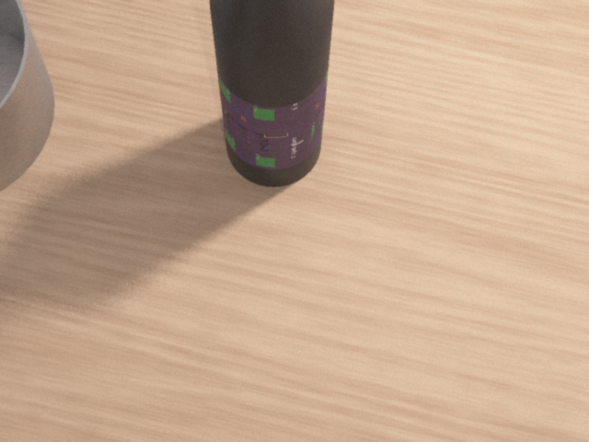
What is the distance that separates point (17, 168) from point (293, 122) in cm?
26.7

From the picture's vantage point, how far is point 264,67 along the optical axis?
2.259 feet

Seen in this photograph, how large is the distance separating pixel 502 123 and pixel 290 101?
264 mm

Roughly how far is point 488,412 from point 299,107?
0.30 metres

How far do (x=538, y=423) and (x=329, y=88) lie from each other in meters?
0.36

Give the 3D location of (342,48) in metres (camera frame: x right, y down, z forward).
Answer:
(0.046, -0.166, 0.942)

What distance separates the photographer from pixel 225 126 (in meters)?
0.83

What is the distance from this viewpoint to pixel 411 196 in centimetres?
88.7

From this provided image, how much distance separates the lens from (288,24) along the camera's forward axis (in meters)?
0.66

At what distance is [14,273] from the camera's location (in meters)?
0.86

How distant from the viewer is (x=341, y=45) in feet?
3.09

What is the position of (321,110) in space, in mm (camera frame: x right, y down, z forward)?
(22, -90, 805)

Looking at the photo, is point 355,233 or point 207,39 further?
point 207,39

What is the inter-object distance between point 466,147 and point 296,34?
0.29m

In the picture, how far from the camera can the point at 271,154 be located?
32.38 inches

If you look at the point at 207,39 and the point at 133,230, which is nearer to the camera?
the point at 133,230

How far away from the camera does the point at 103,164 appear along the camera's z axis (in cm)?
89.4

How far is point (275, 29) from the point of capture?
0.66 m

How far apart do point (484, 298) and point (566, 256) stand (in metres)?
0.09

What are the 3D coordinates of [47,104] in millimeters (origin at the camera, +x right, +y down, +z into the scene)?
(-223, -105, 883)
